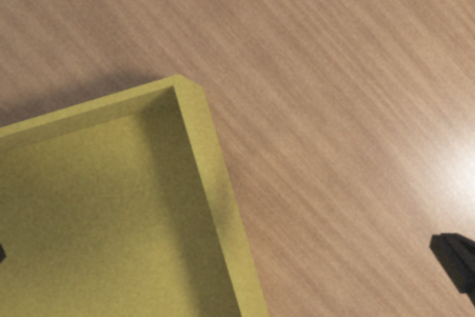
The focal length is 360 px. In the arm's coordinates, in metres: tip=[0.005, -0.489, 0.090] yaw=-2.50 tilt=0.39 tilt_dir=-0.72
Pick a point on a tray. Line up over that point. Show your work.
Tray: at (126, 240)
Going straight down, the gripper lands at: (254, 190)
Offset right in the picture: about -0.067 m
Offset up in the picture: about -0.026 m
Picture right, in the arm's axes = (cos(yaw), sin(yaw)) = (cos(-2.50), sin(-2.50)) = (-0.801, -0.598)
Picture up, in the arm's axes = (-sin(yaw), cos(yaw)) = (0.598, -0.801)
Move = offset right * picture right + offset up * picture up = -0.067 * (-0.801, -0.598) + (-0.026) * (0.598, -0.801) = (0.038, 0.061) m
Goal = tip + move = (0.005, -0.489) + (0.038, 0.061) = (0.043, -0.428) m
Length of the move = sqrt(0.038^2 + 0.061^2) = 0.072 m
Lined up already (within 0.02 m)? 0.072 >= 0.02, so no
